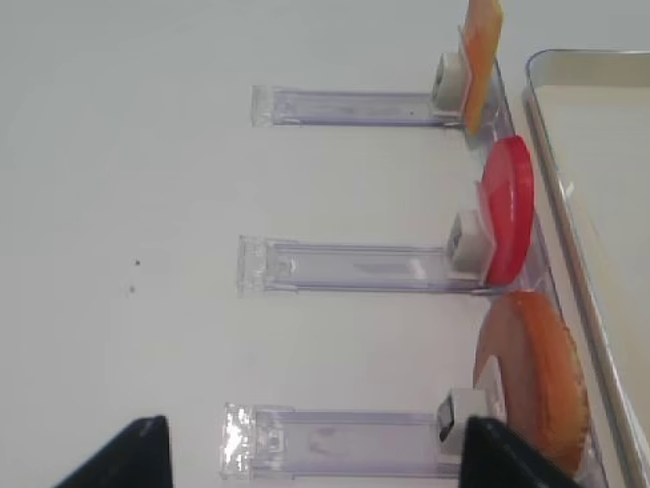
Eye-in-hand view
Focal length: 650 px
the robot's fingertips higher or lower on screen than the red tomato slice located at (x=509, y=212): lower
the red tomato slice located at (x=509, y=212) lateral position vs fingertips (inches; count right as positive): 3.7
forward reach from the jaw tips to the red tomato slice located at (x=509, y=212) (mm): 199
